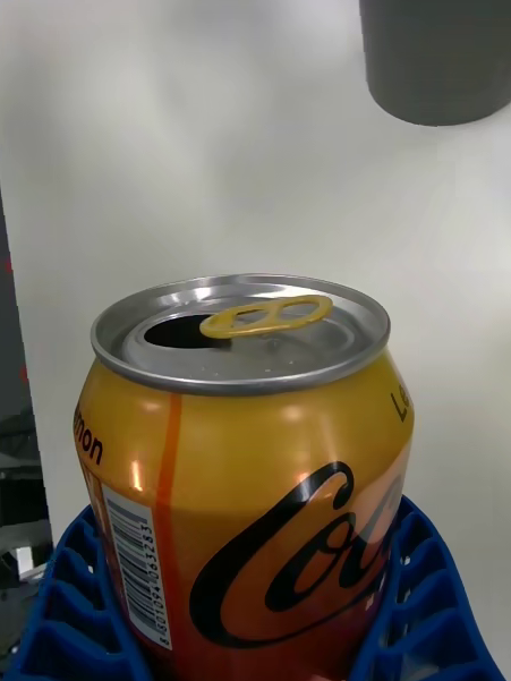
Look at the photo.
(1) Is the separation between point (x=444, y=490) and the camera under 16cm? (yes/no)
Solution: no
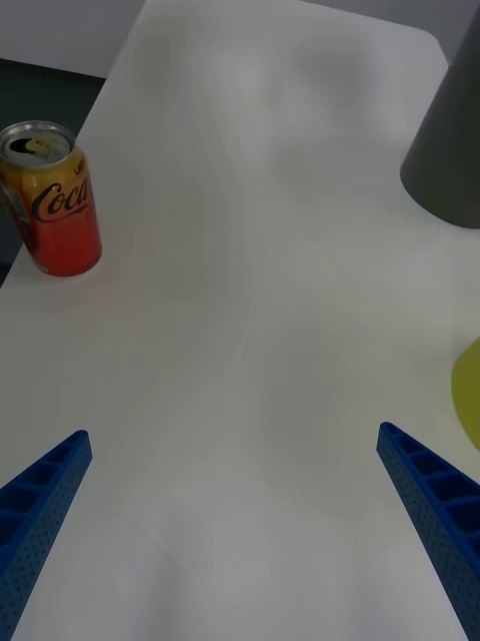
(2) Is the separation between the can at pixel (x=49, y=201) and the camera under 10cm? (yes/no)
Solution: no
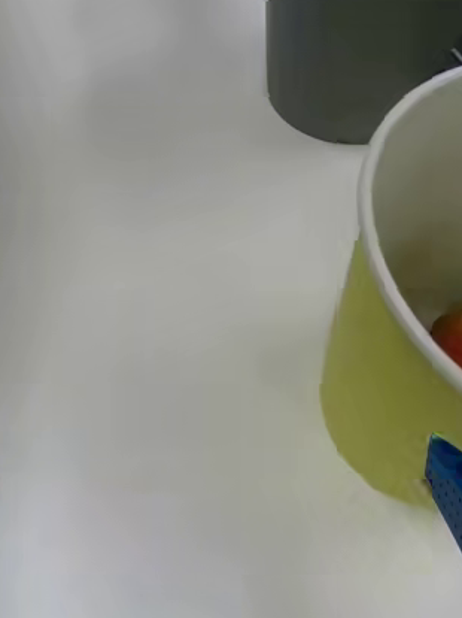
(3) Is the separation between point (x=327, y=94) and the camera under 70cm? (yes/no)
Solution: yes
